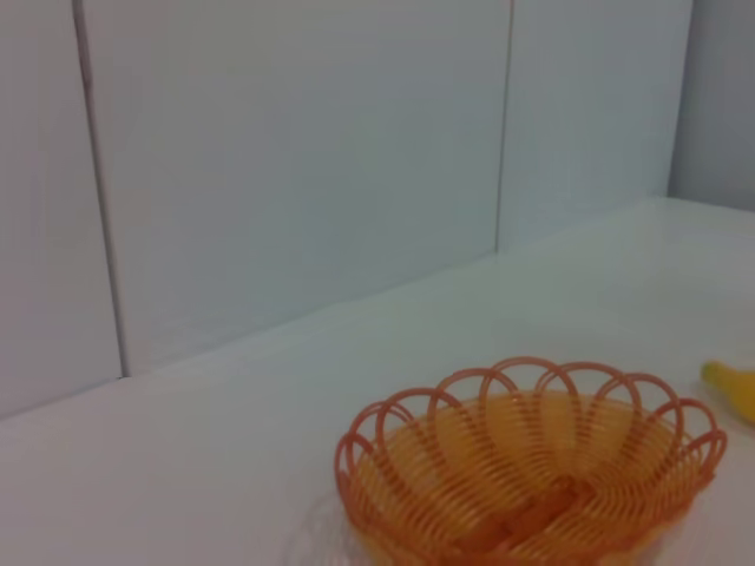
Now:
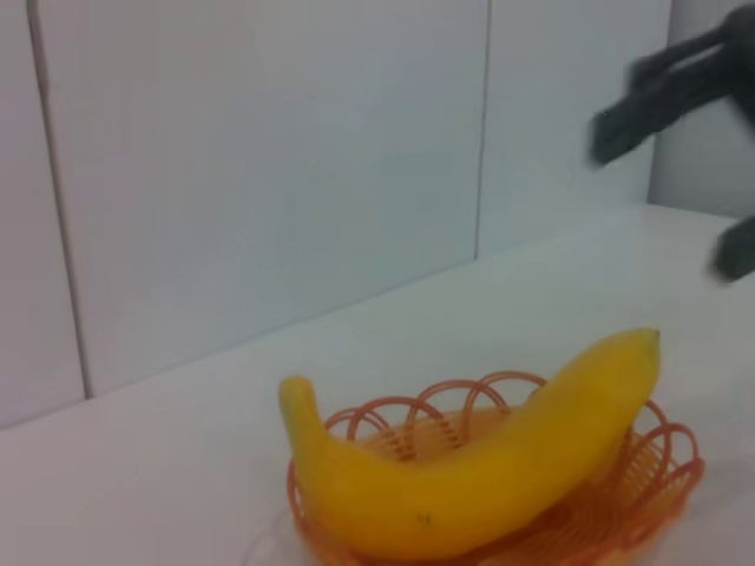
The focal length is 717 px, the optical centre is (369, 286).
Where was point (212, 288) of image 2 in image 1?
[242, 274]
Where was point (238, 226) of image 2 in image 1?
[267, 215]
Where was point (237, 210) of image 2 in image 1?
[266, 199]
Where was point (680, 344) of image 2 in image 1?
[695, 331]
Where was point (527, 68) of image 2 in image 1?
[547, 62]
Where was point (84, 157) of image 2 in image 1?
[123, 147]
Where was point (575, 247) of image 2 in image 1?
[593, 238]
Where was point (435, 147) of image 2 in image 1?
[456, 140]
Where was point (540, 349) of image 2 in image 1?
[558, 335]
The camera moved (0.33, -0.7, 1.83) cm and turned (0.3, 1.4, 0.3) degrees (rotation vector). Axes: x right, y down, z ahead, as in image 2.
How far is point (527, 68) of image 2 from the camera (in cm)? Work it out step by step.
In image 1: (547, 62)
Lens distortion: small
Without the rotation = (547, 62) rotated by (-0.3, -1.4, -0.3) degrees = (527, 67)
Shift in y = 67 - 68 = -1 px, too small to triangulate
Depth ≈ 67.2 cm
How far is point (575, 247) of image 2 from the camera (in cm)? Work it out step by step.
In image 1: (593, 238)
Lens distortion: small
Without the rotation = (593, 238) rotated by (-0.3, -1.4, -0.3) degrees = (574, 241)
Shift in y = 241 - 247 = -6 px, too small to triangulate
Depth ≈ 74.8 cm
